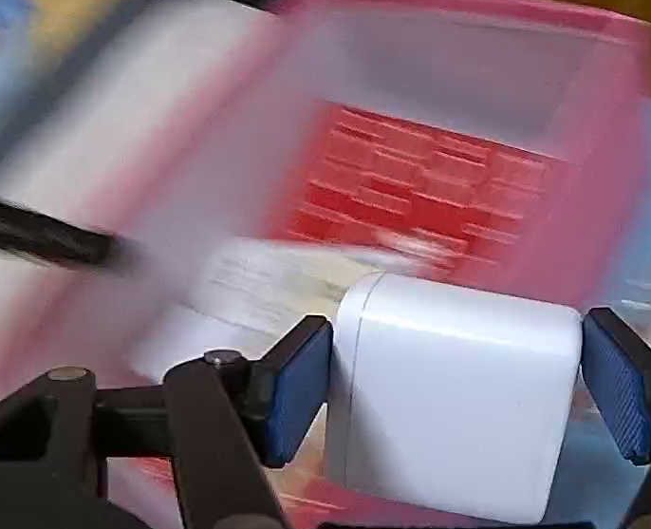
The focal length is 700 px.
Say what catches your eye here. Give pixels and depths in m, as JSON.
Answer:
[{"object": "pink box", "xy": [615, 119], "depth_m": 0.288}, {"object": "white charger block", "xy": [454, 404], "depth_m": 0.126}]

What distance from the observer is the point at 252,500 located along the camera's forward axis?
2.67 inches

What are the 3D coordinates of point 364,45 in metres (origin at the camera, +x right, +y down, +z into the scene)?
(0.021, -0.128, 0.403)

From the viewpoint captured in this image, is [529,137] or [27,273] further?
[27,273]

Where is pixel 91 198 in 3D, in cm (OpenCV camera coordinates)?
(-19.5, -5.0, 56.5)

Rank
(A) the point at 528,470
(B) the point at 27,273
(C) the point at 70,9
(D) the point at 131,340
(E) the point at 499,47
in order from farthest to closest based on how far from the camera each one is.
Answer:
(C) the point at 70,9 > (B) the point at 27,273 > (D) the point at 131,340 > (E) the point at 499,47 > (A) the point at 528,470

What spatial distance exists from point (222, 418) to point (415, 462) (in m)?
0.057

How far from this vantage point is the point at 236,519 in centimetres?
6.5

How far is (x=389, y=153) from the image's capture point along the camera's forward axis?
0.416 m

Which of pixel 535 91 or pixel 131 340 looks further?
pixel 131 340

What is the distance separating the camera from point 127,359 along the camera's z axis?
1.285 ft

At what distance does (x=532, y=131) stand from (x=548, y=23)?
0.238 feet

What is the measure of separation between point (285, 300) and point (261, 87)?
129 mm

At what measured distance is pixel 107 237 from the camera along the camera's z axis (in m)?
0.356

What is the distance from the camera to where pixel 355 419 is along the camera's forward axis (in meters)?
0.132

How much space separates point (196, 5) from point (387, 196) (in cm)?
42.9

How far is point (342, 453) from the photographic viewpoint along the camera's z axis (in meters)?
0.134

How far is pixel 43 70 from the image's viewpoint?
763 mm
